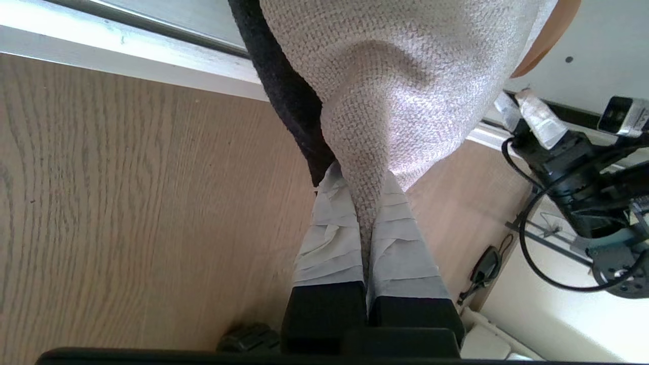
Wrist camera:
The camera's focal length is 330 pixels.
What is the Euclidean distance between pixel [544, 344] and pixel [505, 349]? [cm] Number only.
33.9
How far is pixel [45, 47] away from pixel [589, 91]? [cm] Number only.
65.4
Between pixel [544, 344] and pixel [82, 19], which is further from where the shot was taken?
pixel [544, 344]
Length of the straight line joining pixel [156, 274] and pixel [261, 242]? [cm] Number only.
14.5
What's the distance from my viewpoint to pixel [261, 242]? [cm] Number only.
46.9
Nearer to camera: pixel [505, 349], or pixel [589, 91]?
pixel [589, 91]
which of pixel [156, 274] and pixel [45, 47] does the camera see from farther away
pixel [156, 274]
